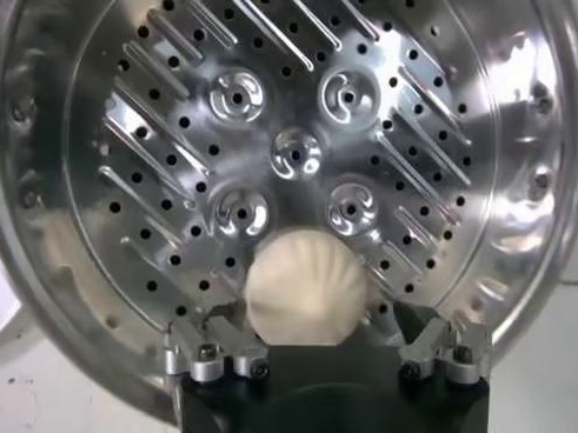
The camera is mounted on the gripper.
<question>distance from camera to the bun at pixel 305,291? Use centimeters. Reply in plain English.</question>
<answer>The camera is separated from the bun at pixel 305,291 by 22.7cm.</answer>
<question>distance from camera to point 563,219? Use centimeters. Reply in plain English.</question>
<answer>The camera is separated from point 563,219 by 20.0cm.</answer>
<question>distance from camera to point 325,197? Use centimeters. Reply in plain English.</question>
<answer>The camera is separated from point 325,197 by 25.7cm.</answer>
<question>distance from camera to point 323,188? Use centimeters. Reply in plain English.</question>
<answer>The camera is separated from point 323,188 by 25.7cm.</answer>
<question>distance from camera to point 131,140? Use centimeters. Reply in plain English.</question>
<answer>The camera is separated from point 131,140 by 24.3cm.</answer>
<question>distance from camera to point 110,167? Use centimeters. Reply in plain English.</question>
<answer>The camera is separated from point 110,167 by 24.3cm.</answer>
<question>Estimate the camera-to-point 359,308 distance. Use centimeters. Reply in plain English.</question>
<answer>Point 359,308 has a depth from the camera of 24.6cm.</answer>
